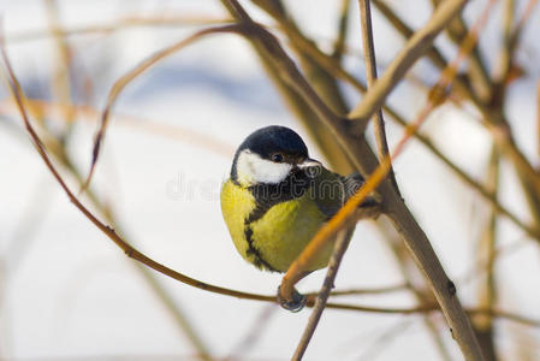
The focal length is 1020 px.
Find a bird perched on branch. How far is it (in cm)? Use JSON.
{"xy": [280, 199], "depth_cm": 51.0}
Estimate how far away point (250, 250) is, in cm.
50.1
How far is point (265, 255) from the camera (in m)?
0.498
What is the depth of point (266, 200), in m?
0.511
